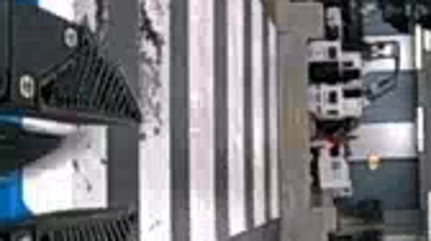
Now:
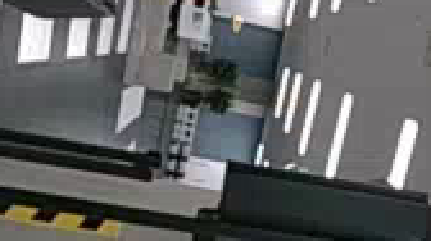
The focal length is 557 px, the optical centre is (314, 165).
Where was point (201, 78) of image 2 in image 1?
[350, 222]
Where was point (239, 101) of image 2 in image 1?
[391, 235]
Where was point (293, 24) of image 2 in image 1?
[426, 148]
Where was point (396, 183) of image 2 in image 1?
out of view
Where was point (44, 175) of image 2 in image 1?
out of view
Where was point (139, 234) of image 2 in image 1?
out of view
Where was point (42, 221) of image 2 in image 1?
out of view
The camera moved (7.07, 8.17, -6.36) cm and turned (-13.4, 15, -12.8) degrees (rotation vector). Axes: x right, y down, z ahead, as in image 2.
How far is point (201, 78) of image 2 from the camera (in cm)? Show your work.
Same point in image 1: (350, 222)
Lens distortion: small
Without the rotation = (350, 222) rotated by (13.4, -15, 12.8) degrees = (204, 81)
Shift in x = 204 - 201 = 3 px, too small to triangulate
Estimated depth ≈ 1010.0 cm
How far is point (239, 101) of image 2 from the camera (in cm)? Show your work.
Same point in image 1: (391, 235)
Lens distortion: small
Without the rotation = (391, 235) rotated by (13.4, -15, 12.8) degrees = (242, 103)
Shift in x = 242 - 239 = 3 px, too small to triangulate
Estimated depth ≈ 1065.0 cm
